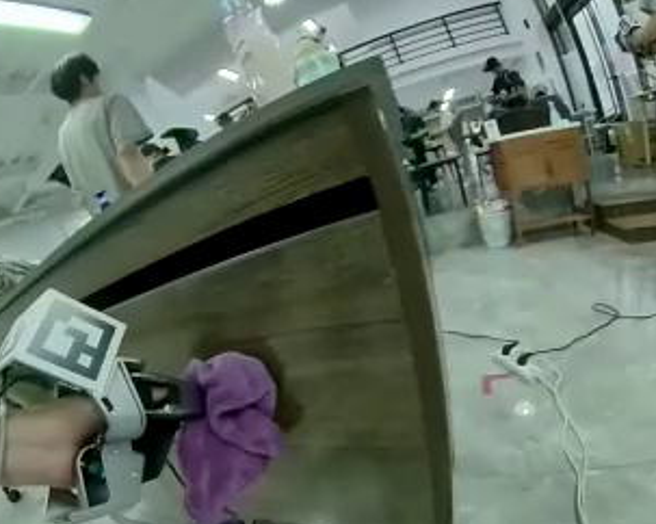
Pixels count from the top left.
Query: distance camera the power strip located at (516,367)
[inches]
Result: 40.4 inches
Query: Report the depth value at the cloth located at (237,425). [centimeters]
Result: 27.1 centimeters
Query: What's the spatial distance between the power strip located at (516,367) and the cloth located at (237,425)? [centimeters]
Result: 105.4 centimeters
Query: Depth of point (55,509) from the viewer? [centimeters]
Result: 14.0 centimeters
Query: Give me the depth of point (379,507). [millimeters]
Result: 297 millimeters
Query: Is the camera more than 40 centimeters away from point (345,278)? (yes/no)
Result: No
